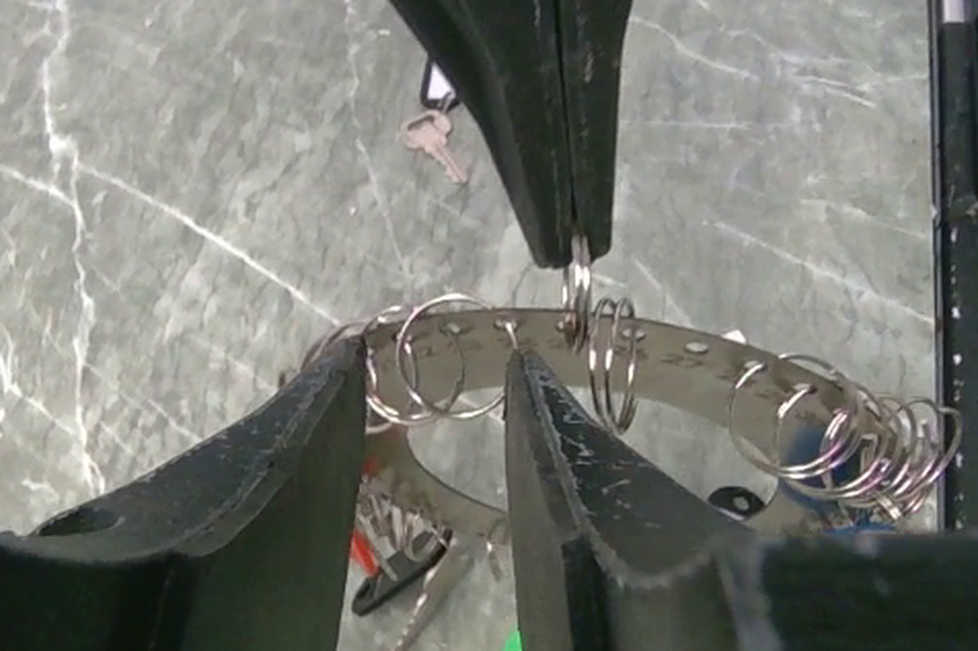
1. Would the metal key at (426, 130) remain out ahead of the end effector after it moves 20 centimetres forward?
yes
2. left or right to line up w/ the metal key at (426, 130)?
Left, that's it.
